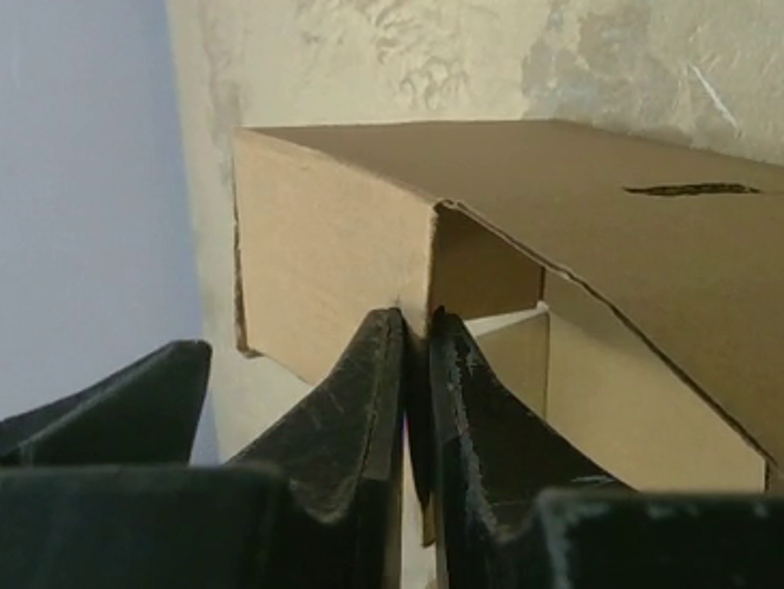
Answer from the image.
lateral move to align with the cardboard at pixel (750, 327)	0.040 m to the right.
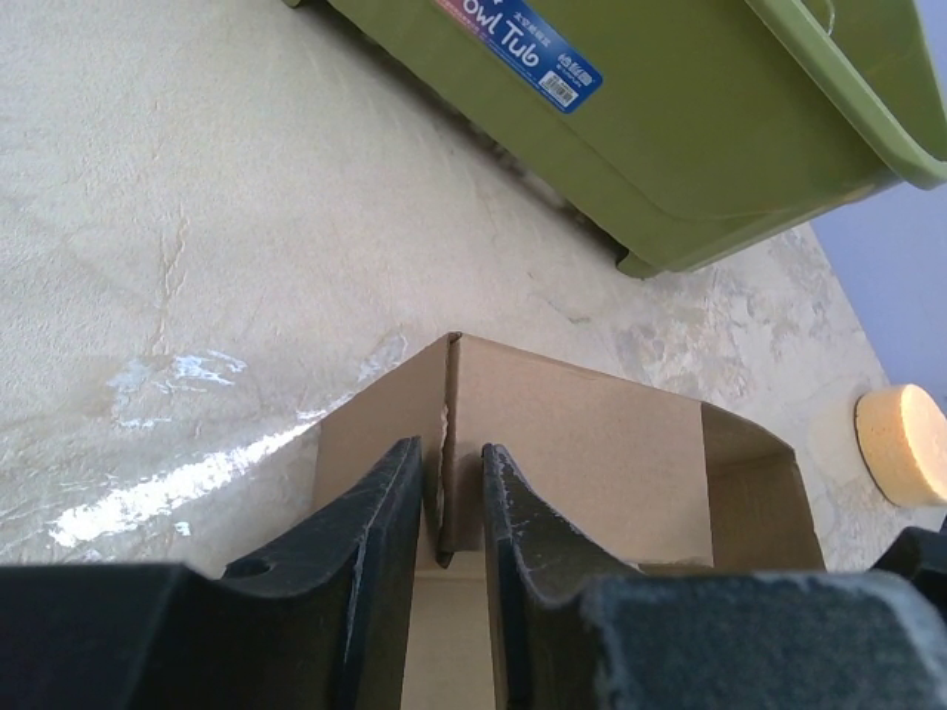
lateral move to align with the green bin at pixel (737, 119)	0.124 m to the right.
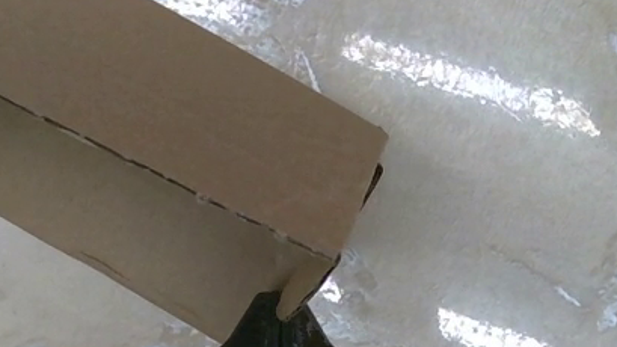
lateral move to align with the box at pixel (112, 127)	0.027 m to the left.
